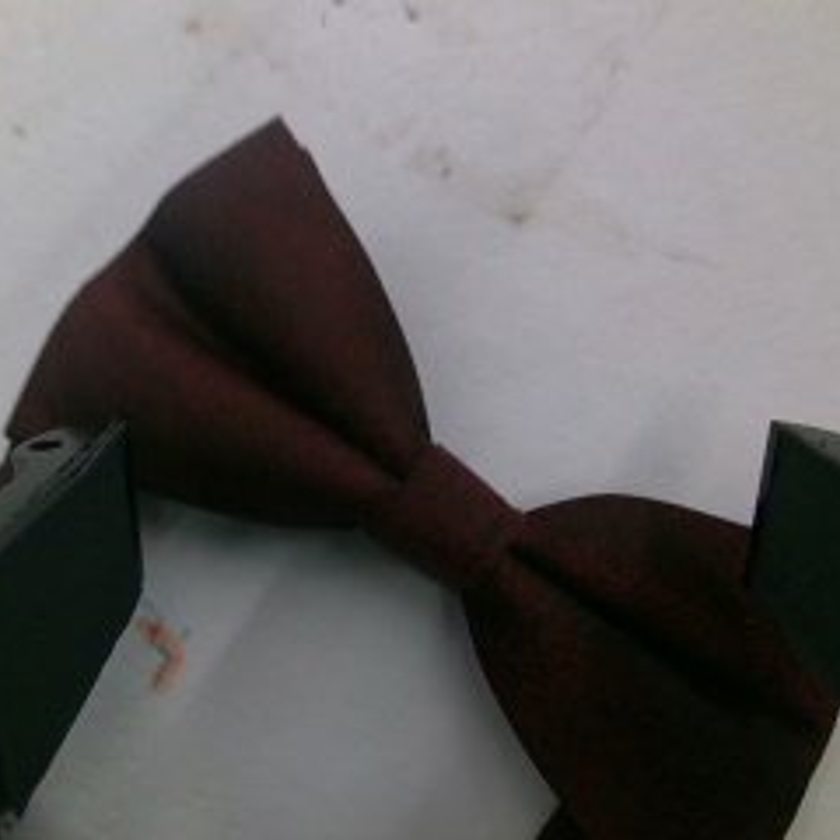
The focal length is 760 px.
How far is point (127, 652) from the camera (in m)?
0.11
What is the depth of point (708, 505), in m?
0.12
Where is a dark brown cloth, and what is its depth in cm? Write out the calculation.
Location: (225, 341)
Edge pixels: (117, 259), (810, 775)
Apparent size = sqrt((810 - 117)**2 + (775 - 259)**2) = 864 px
Physical size ~ 10.6 cm
Distance from the camera = focal length * physical size / apparent size = 760 * 10.6 / 864 = 9.3 cm
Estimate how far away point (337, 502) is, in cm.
9.0
